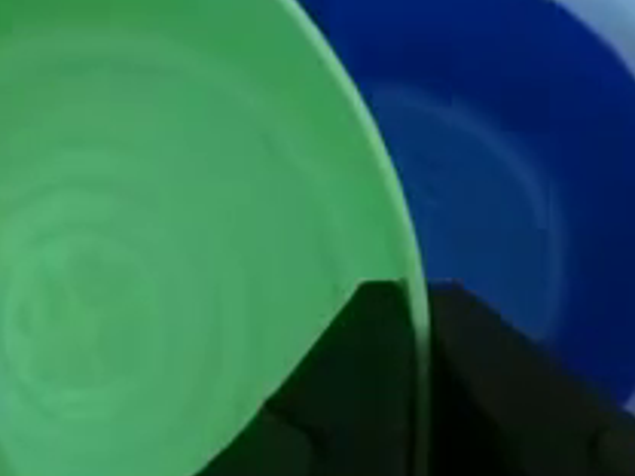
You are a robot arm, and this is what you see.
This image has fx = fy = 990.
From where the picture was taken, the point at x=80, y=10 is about 13.3 cm away.
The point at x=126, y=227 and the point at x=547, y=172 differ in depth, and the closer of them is the point at x=126, y=227.
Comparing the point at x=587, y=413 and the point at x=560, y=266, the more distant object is the point at x=560, y=266.
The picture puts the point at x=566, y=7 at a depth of 22.7 cm.
